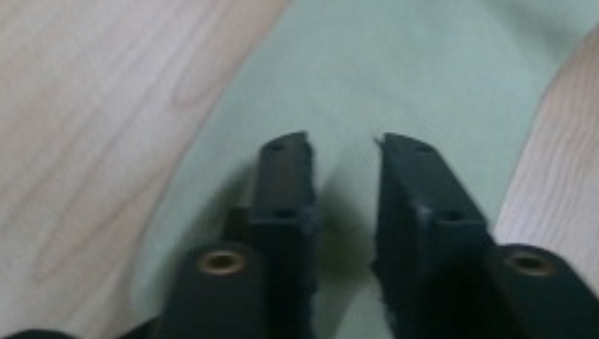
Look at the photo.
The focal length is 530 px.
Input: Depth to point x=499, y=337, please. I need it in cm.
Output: The depth is 6.5 cm.
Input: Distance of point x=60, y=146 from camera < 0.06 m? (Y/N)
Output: N
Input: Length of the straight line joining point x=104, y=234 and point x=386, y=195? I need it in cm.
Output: Around 6.3 cm.
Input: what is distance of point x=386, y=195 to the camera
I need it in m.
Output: 0.092 m.
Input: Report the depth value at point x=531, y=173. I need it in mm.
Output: Roughly 142 mm.
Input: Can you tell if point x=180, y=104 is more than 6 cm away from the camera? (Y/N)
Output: Y
